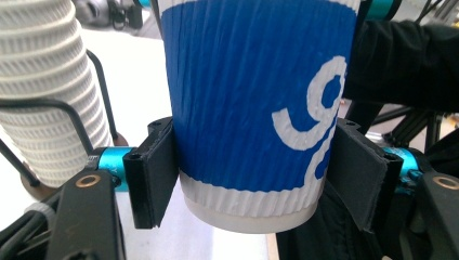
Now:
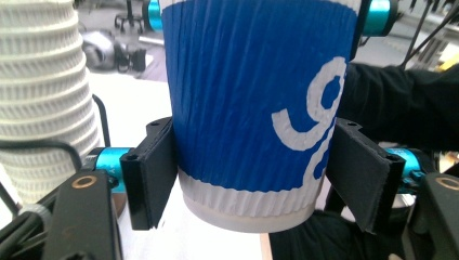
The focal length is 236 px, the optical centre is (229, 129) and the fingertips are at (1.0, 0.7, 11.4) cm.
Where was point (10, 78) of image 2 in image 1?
[3, 30]
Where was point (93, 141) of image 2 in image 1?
[92, 100]
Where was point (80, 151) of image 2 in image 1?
[79, 110]
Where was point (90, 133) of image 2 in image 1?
[88, 92]
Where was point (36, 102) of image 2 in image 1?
[29, 56]
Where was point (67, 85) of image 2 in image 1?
[59, 39]
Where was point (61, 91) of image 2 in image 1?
[52, 45]
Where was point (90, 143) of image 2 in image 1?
[89, 102]
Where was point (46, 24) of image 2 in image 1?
out of view
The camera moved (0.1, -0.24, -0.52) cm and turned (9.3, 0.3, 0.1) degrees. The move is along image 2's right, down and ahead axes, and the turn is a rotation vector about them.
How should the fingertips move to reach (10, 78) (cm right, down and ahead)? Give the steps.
Same point in image 1: (3, 30)
Lens distortion: small
With the camera's turn undone = (3, 30) rotated by (-9.3, -0.3, -0.1) degrees = (12, 73)
Shift in y = 73 - 78 = -5 px, too small to triangulate
Depth by eye ~ 14.4 cm
Right of the camera ~ -13.5 cm
Down from the camera ~ -3.2 cm
Offset = (right, down, depth) - fingertips = (-13.5, -3.2, 14.4) - (1.0, 0.7, 11.4) = (-14.5, -3.9, 3.0) cm
Between the fingers? no
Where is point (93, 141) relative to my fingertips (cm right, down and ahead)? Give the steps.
Same point in image 1: (92, 100)
Lens distortion: small
With the camera's turn undone = (92, 100) rotated by (-9.3, -0.3, -0.1) degrees = (91, 139)
Shift in x = 91 - 93 = -2 px, too small to triangulate
Depth by eye ~ 21.2 cm
Right of the camera = (x - centre x) * depth / focal length = (93 - 229) * 21.2 / 236 = -12.2 cm
Down from the camera = (y - centre y) * depth / focal length = (141 - 129) * 21.2 / 236 = 1.1 cm
Offset = (right, down, depth) - fingertips = (-12.2, 1.1, 21.2) - (1.0, 0.7, 11.4) = (-13.2, 0.4, 9.8) cm
Between the fingers? no
